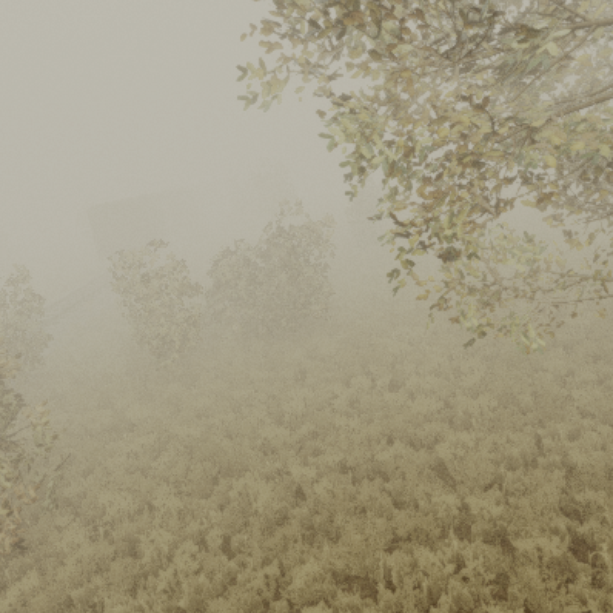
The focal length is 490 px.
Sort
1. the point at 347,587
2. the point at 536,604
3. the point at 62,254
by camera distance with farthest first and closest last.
the point at 62,254
the point at 347,587
the point at 536,604

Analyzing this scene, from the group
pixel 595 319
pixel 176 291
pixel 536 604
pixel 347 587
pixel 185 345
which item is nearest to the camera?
pixel 536 604

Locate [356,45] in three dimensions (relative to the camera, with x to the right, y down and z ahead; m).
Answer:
(0.68, -3.53, 6.22)

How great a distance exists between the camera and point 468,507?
8530 millimetres

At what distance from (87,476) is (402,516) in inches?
294

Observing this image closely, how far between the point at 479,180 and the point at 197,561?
6920mm

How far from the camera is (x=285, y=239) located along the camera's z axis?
53.3 feet

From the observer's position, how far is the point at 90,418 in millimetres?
13759

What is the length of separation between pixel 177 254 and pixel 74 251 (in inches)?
916

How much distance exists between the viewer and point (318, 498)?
28.2 ft

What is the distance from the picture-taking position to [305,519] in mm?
9077

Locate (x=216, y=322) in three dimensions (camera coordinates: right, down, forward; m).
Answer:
(-3.37, 0.48, 19.04)

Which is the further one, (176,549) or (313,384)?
(313,384)

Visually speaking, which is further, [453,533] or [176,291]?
[176,291]

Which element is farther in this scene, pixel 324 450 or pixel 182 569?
pixel 324 450

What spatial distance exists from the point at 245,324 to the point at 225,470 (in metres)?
8.07

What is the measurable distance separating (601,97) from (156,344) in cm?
1389

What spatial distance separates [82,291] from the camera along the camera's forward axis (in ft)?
102

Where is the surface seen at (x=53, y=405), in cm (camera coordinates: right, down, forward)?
(-759, 285, 1568)

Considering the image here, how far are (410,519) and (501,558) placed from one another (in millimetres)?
1312

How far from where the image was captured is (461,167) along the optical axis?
16.3 ft

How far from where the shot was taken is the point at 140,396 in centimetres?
1540
